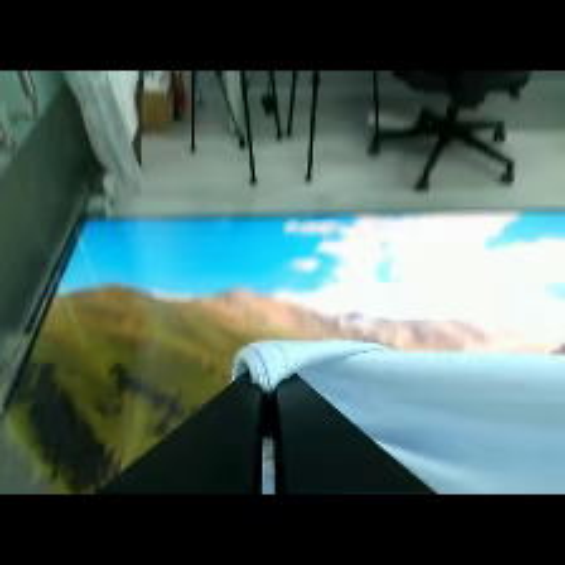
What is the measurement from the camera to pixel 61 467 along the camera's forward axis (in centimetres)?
91.2

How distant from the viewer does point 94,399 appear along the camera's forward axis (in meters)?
1.007

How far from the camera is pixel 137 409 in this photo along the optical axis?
0.982 meters

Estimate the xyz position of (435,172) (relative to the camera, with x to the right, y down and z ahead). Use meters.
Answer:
(0.513, -0.358, 1.815)

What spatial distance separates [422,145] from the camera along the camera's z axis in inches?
76.52

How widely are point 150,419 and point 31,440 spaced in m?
0.188

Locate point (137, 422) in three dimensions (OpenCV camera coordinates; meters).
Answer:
(-0.200, 0.207, 0.960)

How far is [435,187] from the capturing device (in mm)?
1761

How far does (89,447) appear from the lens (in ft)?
3.065

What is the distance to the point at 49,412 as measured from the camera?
0.994 meters

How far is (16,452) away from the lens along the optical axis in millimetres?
940

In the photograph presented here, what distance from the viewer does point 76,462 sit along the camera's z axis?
0.916 meters

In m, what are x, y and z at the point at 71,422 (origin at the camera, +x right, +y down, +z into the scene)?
(-0.309, 0.210, 0.975)
